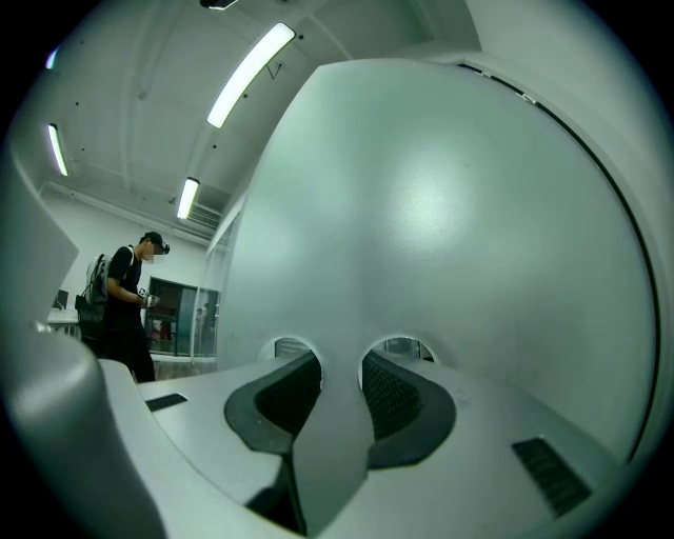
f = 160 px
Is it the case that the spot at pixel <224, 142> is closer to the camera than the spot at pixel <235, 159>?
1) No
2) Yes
2
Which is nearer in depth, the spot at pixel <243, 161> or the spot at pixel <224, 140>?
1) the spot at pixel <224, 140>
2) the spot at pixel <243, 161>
1
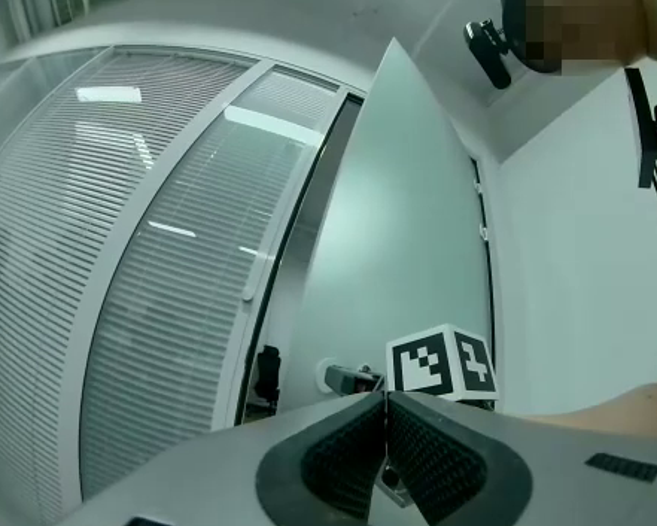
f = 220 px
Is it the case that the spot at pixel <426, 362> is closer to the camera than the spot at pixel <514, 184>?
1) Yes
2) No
1
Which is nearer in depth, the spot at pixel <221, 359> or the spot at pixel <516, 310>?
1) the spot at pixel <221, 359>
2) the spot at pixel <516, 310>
1
